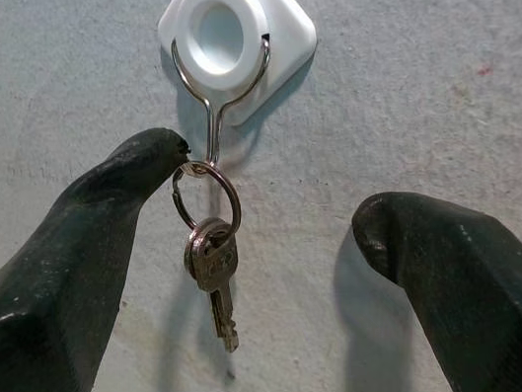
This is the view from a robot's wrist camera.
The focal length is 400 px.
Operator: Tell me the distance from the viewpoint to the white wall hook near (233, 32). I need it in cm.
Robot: about 12.7cm
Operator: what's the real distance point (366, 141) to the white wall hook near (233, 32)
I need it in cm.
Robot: about 5.5cm
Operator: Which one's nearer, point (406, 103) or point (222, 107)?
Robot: point (406, 103)
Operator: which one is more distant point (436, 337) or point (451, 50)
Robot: point (451, 50)
